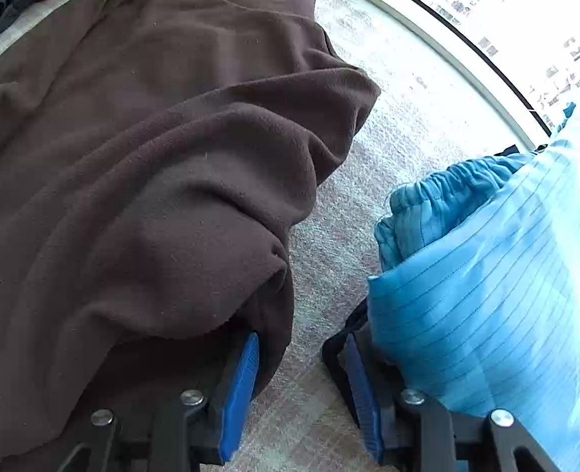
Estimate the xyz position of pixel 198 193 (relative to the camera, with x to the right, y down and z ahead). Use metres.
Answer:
(-0.031, -0.014, 0.100)

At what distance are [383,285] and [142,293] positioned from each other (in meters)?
0.075

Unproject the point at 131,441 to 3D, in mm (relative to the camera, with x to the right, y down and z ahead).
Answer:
(-39, 48, 55)

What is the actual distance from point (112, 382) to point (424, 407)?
4.71 inches

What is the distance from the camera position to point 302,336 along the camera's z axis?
0.595 ft

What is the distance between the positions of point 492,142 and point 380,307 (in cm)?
30.6

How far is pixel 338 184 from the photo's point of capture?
0.726ft

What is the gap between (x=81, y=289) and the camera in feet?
0.319

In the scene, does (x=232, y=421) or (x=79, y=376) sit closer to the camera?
(x=232, y=421)

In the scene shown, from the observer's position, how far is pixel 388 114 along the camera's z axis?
25.4 cm

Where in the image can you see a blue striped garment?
[526, 275]

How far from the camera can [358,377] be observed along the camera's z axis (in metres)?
0.083

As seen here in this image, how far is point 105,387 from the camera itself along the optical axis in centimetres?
10.4

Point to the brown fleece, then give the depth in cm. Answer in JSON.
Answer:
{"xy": [124, 174], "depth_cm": 10.5}

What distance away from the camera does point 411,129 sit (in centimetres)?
25.5

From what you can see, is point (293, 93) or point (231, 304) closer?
point (231, 304)

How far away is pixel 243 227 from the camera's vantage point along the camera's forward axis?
0.330 feet

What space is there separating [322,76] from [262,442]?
0.669ft

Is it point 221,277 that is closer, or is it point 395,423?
point 395,423
